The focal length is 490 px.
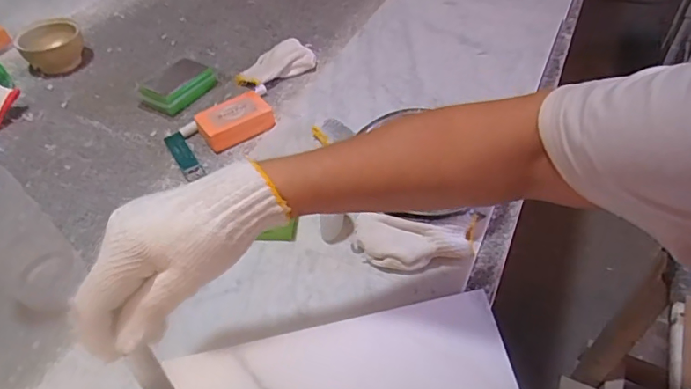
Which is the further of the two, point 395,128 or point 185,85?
point 185,85

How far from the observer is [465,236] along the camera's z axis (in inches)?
20.11

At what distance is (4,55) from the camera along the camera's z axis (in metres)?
0.799

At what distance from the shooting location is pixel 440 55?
2.539 ft

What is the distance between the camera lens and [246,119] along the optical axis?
640 mm

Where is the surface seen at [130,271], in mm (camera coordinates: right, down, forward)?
(-125, 45, 283)

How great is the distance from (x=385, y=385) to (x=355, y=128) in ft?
1.150

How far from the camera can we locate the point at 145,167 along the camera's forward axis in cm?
62.9

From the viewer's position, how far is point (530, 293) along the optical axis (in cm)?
138.9

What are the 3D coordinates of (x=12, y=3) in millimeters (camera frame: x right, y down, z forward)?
(-646, -369, 937)

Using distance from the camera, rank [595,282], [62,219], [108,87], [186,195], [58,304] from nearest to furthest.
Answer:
1. [186,195]
2. [58,304]
3. [62,219]
4. [108,87]
5. [595,282]

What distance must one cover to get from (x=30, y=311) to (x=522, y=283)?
4.060 ft

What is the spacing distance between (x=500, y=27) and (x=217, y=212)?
679mm

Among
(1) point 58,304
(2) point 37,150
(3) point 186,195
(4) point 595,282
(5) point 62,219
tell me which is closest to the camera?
(3) point 186,195

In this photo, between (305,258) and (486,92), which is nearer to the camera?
(305,258)

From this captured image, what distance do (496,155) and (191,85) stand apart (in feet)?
1.622

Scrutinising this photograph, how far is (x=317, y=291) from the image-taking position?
0.484m

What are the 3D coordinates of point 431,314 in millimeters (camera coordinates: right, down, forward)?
(75, 106, 431)

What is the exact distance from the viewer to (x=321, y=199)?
32.6 cm

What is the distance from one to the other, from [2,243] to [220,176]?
0.249 meters

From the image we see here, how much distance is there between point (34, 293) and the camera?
47.8 centimetres

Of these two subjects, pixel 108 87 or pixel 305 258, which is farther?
pixel 108 87

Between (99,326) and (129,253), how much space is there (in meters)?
0.048
